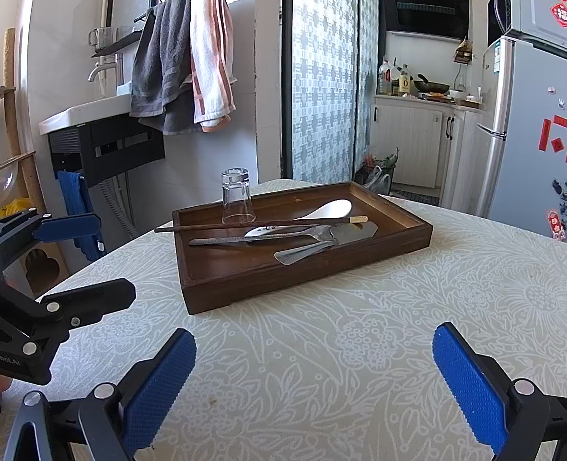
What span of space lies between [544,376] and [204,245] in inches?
14.18

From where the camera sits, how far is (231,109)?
65.7cm

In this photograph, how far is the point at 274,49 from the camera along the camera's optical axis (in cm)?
74.4

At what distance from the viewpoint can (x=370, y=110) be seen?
1992mm

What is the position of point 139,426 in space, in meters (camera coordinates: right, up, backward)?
(-0.042, -0.053, -0.061)

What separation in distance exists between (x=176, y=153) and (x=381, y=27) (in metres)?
2.185

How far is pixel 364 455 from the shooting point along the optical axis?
125mm

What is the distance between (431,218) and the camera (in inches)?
15.69

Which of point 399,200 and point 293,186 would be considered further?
point 293,186

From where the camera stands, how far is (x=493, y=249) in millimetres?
311

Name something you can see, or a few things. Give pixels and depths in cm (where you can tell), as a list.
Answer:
- white ceramic spoon [331,210]: 35.5 cm
- chopstick [261,224]: 35.7 cm
- upturned clear glass [237,203]
- dark wooden tray [237,283]: 24.7 cm

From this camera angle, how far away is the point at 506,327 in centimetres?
19.4

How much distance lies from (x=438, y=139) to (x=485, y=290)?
6.478 ft

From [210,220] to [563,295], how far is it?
0.453m

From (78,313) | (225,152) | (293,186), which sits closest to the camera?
(78,313)

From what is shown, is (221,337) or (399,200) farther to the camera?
(399,200)

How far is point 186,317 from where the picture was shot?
23.7cm

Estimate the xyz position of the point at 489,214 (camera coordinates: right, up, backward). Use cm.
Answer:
(63.9, 5.6, -75.5)
